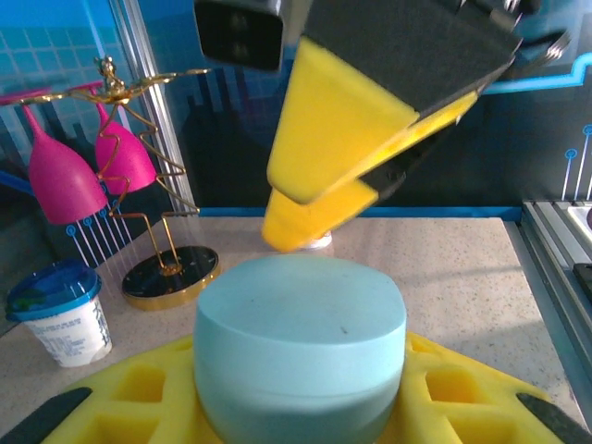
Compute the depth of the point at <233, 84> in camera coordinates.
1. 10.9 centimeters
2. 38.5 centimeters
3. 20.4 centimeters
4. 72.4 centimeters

4

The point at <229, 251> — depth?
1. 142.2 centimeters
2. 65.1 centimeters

2

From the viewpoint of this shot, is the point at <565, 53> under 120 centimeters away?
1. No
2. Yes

2

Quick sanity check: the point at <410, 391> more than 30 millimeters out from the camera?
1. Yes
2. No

1

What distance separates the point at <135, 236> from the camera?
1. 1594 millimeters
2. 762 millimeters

2

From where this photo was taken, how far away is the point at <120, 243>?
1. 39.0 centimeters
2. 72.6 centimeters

2

